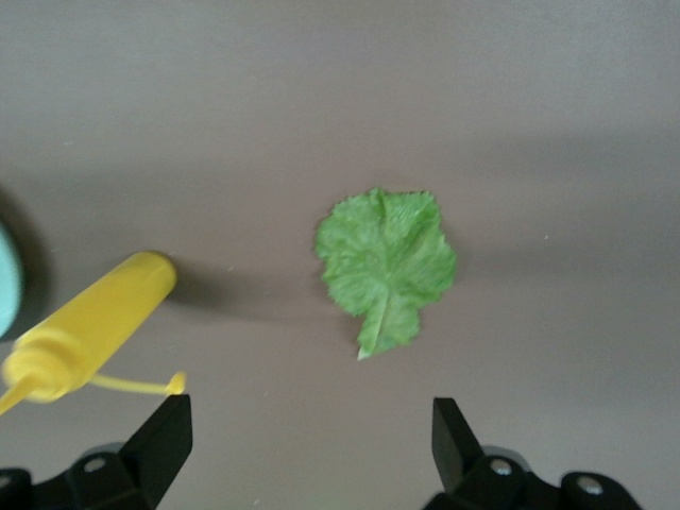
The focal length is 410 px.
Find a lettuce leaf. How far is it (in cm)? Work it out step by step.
Pixel: (386, 254)
Endpoints: (363, 194), (414, 337)
Size in the image = sqrt((414 - 363)^2 + (337 - 194)^2) = 152 px
Physical size ≈ 14.2 cm
Depth = focal length * physical size / size in the image = 410 * 14.2 / 152 = 38.3 cm
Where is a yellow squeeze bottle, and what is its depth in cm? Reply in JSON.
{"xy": [57, 356], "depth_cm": 24.4}
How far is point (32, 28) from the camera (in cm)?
30.4
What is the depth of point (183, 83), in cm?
31.6
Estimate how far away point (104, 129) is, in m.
0.33
